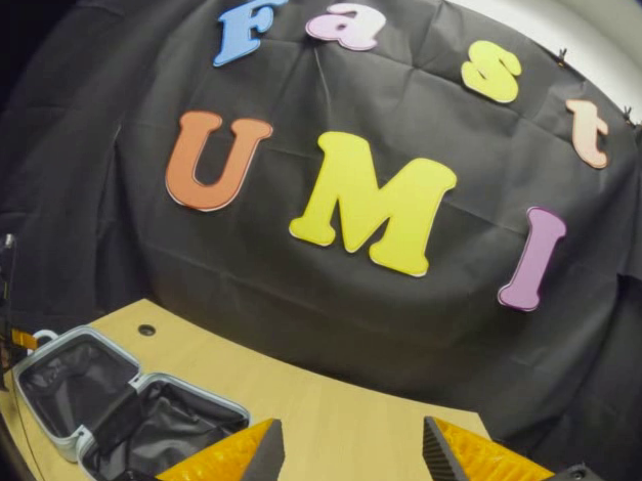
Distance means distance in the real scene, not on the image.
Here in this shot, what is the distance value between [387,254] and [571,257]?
1.824 feet

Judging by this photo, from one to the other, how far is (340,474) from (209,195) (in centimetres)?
82.0

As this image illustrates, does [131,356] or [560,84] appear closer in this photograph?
[131,356]

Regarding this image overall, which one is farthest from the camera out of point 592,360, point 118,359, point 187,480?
point 592,360

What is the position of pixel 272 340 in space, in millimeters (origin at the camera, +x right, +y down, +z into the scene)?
(-133, 297, 816)

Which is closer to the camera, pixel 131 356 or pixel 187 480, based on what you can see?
pixel 187 480

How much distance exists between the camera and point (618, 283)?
710 millimetres

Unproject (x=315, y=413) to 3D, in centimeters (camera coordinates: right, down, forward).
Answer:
(-2.0, 41.9, 60.2)

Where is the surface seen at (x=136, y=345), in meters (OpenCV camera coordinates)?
(-0.467, 0.273, 0.667)

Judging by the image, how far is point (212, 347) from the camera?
0.78 metres

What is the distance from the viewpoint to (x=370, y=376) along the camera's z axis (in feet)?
2.56

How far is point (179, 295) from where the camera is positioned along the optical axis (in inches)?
34.27

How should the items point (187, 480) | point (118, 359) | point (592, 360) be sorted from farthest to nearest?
point (592, 360) → point (118, 359) → point (187, 480)

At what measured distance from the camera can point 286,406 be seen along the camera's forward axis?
0.60 metres

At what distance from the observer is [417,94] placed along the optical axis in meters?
0.77

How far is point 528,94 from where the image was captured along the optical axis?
29.27 inches

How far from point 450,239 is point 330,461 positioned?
0.62 metres

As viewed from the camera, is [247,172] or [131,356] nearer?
[131,356]

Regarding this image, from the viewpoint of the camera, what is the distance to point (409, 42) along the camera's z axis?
0.78 m

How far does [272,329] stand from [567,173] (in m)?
0.99

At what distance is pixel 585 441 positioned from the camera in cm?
54.9

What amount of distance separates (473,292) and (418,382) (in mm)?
315

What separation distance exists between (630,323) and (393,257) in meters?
0.83
